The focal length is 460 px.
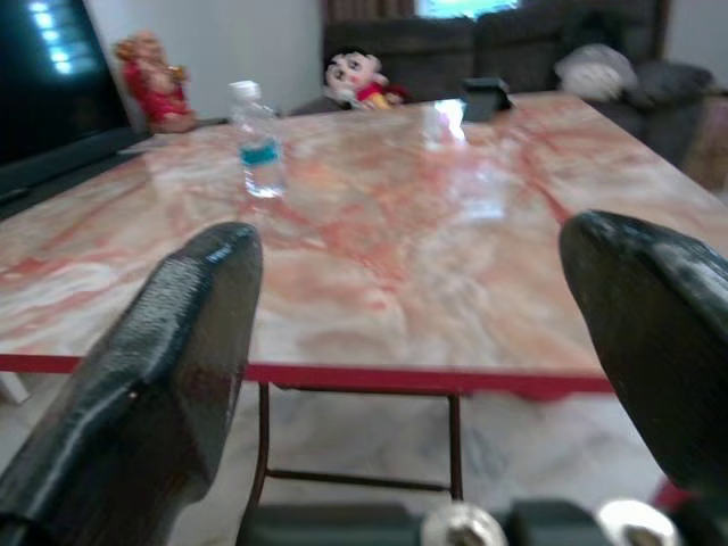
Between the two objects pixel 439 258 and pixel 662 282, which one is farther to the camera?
pixel 439 258

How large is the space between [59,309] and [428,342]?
321mm

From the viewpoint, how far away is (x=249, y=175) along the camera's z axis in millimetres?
579

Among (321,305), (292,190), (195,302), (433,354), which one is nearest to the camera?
(195,302)

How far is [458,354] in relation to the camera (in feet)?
0.922

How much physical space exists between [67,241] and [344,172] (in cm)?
35.2

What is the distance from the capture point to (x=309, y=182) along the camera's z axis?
2.032ft

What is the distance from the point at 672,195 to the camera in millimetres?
444

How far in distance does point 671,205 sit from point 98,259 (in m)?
0.568

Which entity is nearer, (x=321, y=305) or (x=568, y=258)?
(x=568, y=258)

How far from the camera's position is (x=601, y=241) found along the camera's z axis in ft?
0.273

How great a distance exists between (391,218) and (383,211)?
2.5cm

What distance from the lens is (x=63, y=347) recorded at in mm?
348

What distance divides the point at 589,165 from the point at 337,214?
0.310 meters

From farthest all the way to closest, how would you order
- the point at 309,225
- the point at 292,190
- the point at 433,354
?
the point at 292,190, the point at 309,225, the point at 433,354

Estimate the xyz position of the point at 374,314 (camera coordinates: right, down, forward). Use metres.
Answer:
(0.012, 0.034, 0.330)

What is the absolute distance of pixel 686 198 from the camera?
1.418 ft

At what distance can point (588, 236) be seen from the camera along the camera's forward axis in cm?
8.8

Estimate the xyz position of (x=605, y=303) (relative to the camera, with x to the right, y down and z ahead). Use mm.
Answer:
(46, 7, 84)

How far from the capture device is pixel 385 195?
0.538 metres

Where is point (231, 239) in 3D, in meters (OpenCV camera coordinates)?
(-0.023, -0.005, 0.083)

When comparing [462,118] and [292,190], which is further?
[462,118]

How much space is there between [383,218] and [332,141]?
1.289ft
